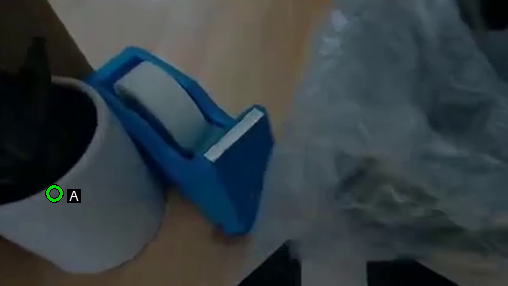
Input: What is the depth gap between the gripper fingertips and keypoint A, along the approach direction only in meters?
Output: approx. 0.06 m
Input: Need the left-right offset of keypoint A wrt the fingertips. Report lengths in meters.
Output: left 0.11 m
